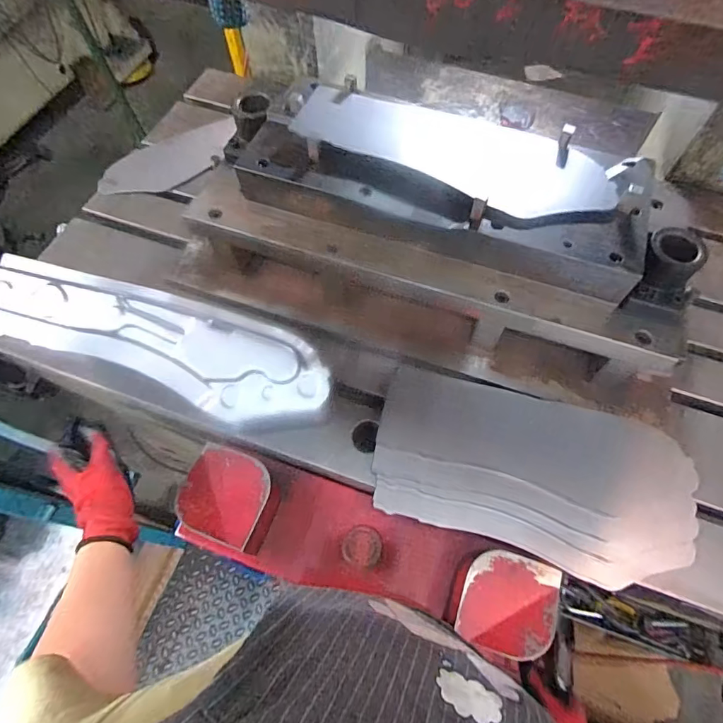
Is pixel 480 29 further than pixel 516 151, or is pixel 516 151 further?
pixel 480 29

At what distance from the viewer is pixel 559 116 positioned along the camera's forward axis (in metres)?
1.462

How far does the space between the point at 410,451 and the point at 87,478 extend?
41.8 cm

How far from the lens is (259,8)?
944 millimetres

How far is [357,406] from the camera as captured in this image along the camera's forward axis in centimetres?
68.6

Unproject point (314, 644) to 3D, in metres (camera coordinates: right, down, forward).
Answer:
(-0.030, 0.184, 0.278)

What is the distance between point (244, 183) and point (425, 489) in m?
0.517

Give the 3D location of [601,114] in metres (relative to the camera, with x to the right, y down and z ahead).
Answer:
(0.862, -0.881, 1.529)

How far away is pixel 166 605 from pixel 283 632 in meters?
1.277

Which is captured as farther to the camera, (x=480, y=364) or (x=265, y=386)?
(x=480, y=364)

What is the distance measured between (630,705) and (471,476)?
1.444 meters

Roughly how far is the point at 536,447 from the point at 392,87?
1362 millimetres

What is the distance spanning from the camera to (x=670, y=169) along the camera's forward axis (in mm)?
916

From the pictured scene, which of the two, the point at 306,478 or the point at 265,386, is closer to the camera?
the point at 265,386

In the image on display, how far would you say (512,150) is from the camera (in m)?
0.629

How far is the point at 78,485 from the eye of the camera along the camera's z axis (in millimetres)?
523

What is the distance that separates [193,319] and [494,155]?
0.487m

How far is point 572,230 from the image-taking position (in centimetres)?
54.4

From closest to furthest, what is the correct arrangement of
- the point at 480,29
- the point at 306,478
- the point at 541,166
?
the point at 541,166
the point at 306,478
the point at 480,29

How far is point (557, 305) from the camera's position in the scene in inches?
22.88

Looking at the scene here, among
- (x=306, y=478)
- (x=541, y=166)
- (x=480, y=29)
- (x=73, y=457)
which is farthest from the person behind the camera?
(x=480, y=29)

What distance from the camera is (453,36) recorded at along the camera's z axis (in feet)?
5.778

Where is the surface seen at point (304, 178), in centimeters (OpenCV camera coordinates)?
(-7.8, -25.6, 62.2)
